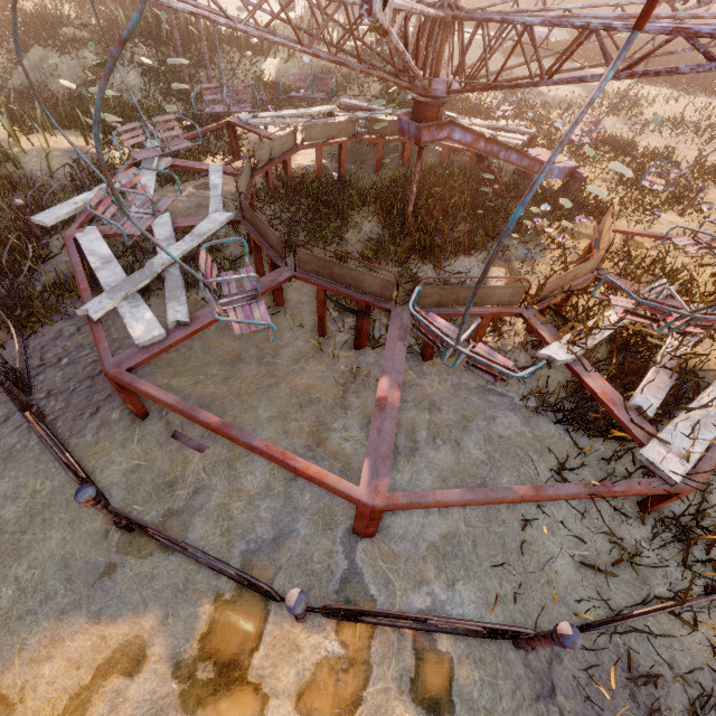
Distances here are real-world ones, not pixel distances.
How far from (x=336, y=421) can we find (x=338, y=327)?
6.01ft

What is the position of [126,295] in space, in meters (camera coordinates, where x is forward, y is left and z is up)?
(4.52, 2.92, 0.78)

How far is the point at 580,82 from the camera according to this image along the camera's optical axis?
3.32 meters

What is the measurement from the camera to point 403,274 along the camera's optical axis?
6.30 m

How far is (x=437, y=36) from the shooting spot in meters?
5.10

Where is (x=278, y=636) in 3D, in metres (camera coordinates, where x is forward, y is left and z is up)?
(3.21, 0.72, -2.49)

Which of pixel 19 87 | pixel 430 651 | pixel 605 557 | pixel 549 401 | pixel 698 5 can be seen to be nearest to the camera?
pixel 430 651

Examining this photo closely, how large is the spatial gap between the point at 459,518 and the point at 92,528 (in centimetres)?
388

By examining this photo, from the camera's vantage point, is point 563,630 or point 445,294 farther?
point 445,294

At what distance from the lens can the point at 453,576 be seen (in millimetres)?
3617

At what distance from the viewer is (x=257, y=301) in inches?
153

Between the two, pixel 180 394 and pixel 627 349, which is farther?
pixel 627 349

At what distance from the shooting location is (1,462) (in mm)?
4055

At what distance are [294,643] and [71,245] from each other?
6031 mm

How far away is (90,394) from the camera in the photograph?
471cm

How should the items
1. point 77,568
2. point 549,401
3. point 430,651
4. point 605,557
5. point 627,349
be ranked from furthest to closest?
1. point 627,349
2. point 549,401
3. point 605,557
4. point 77,568
5. point 430,651

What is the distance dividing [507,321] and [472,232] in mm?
2249

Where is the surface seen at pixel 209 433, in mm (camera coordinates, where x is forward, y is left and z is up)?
(4570, 1892, -964)

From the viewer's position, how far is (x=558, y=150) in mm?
1799

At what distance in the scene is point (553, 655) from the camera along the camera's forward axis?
3246 millimetres

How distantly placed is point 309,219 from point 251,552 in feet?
22.0

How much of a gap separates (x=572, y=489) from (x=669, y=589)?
1470 millimetres
